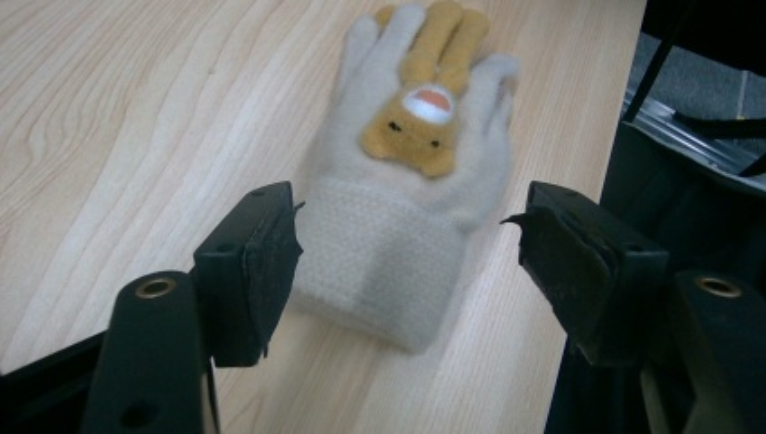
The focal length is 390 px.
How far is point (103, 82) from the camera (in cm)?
20.7
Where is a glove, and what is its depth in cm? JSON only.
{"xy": [403, 194], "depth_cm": 16.4}
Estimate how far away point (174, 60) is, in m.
0.219
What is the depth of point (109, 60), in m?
0.212
